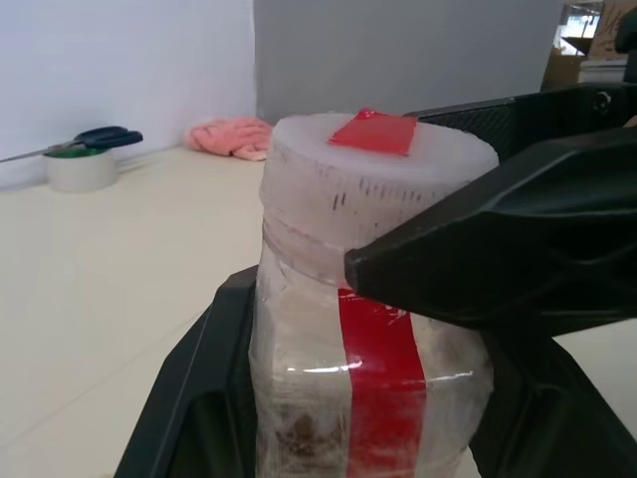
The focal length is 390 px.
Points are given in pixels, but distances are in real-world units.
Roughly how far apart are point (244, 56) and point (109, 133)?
343 millimetres

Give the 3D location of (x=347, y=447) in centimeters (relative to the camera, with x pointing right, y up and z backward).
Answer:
(0.5, -3.3, -6.2)

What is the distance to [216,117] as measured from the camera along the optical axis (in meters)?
0.768

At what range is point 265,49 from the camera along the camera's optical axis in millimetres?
776

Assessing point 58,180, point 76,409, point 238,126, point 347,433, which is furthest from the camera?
point 238,126

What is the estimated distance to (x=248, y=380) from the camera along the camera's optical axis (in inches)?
2.39

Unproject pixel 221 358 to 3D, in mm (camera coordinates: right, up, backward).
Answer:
(-15, -18, -61)

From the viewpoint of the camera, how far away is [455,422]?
0.063 meters

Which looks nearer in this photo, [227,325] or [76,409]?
[227,325]

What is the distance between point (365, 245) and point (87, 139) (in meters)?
0.602

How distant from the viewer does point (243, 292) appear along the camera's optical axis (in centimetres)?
7.2

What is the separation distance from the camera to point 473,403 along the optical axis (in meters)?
0.063

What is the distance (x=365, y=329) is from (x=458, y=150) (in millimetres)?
34

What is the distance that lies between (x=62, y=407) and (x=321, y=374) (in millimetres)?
234

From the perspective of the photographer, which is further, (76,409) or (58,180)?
(58,180)

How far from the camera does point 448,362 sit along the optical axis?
2.40 inches

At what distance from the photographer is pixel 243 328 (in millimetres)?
66

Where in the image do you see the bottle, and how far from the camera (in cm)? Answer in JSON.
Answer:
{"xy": [299, 398], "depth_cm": 5.8}
